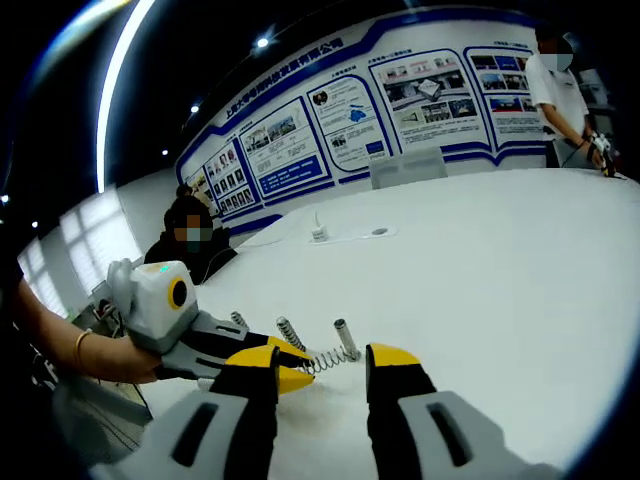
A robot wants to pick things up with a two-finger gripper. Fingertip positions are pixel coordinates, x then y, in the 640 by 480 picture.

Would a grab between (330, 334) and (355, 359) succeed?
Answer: Yes

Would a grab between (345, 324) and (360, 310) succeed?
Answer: No

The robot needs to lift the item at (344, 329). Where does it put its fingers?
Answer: [[332, 333], [362, 354]]

